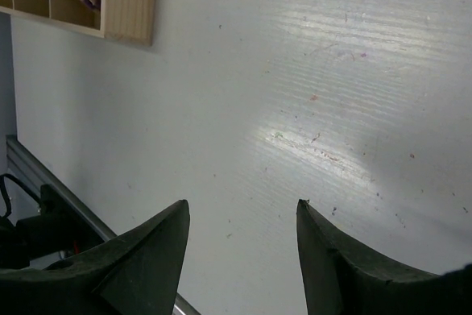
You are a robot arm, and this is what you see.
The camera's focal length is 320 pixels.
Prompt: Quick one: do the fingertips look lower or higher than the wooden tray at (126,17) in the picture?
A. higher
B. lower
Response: B.

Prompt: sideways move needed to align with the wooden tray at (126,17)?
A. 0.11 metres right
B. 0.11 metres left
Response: B.

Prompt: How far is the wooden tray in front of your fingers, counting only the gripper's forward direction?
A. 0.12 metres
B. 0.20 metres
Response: B.

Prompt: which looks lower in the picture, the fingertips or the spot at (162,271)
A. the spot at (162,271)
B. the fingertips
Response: A.

